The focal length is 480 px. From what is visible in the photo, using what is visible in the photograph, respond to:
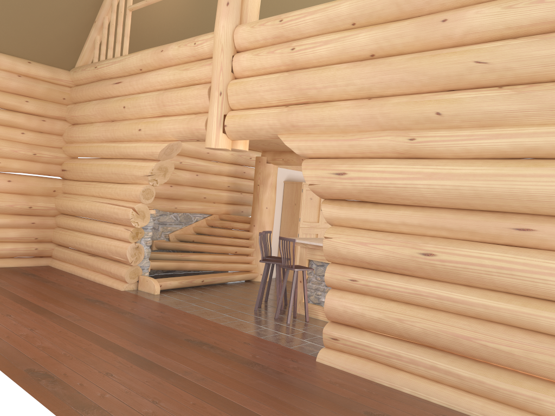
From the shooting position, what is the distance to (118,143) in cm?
933

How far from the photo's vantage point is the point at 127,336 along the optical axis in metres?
6.06

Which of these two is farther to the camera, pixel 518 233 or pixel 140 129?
pixel 140 129

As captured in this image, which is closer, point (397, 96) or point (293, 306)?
point (397, 96)

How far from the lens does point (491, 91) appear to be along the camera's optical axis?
4.72m

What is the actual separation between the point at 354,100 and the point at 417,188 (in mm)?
1443

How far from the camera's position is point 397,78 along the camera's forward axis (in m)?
5.36

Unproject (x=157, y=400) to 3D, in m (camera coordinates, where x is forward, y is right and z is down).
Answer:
(4.27, -1.07, 1.71)

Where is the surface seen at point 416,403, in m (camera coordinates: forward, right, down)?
(4.74, 1.37, 1.93)

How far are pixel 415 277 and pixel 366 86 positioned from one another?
7.44 feet

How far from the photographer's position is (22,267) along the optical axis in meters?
10.3

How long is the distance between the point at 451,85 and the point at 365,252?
202 centimetres

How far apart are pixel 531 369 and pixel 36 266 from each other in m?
9.83

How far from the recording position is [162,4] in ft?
35.6

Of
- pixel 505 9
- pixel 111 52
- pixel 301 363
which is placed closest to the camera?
pixel 505 9

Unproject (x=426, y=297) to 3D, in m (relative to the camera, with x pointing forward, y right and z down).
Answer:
(4.99, 1.55, 0.93)

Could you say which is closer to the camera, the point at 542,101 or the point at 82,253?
the point at 542,101

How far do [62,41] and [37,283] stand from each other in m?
5.16

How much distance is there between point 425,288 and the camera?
501 centimetres

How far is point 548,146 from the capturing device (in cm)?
435

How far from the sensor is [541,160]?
14.5 ft

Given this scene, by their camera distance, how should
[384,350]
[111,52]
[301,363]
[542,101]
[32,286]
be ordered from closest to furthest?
1. [542,101]
2. [384,350]
3. [301,363]
4. [32,286]
5. [111,52]

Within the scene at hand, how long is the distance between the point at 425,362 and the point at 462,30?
11.3 feet
